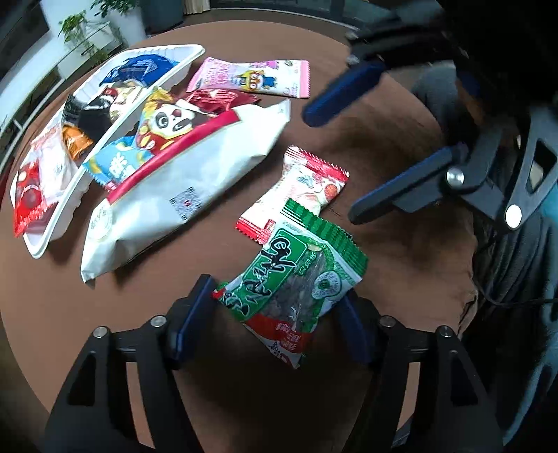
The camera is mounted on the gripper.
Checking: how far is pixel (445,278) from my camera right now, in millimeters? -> 114 millimeters
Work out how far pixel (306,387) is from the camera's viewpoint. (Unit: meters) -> 0.104 meters
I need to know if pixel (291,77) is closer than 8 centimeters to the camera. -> no
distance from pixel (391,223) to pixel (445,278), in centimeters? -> 6.1 centimeters
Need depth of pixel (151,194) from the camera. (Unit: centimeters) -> 10.7 centimeters
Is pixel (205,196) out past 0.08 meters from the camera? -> yes
